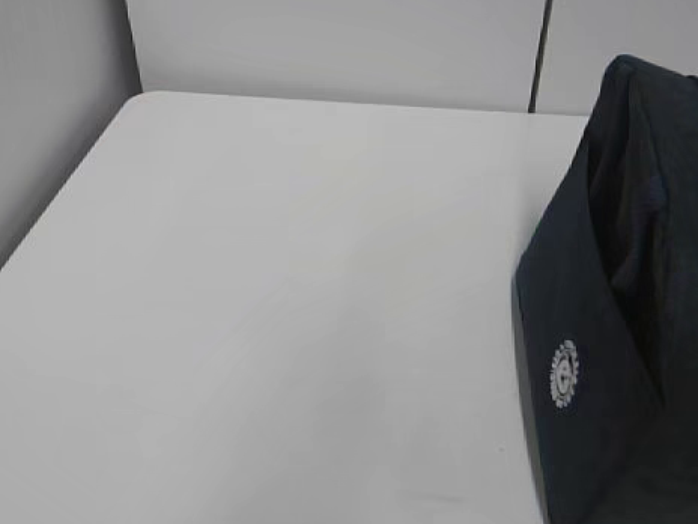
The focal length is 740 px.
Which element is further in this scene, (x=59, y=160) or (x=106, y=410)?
(x=59, y=160)

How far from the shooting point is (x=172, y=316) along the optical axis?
0.367m

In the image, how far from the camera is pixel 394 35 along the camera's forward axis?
0.489 m

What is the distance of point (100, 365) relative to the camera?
350 millimetres

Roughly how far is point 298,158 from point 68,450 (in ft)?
0.682

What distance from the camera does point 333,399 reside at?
335 mm

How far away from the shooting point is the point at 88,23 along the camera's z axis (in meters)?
0.492

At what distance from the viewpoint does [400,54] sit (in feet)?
1.635

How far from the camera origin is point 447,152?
1.480ft

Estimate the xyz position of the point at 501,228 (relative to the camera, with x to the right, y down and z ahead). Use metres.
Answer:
(0.085, -0.019, 0.406)

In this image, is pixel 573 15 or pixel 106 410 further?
pixel 573 15

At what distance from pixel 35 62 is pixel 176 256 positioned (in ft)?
0.504

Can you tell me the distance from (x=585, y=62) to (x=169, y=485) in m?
0.365

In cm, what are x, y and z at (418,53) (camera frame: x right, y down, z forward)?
(4.8, -14.2, 49.6)

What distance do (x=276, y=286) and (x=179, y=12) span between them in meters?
0.228

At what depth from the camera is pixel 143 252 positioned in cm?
39.7

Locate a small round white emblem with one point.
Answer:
(563,375)
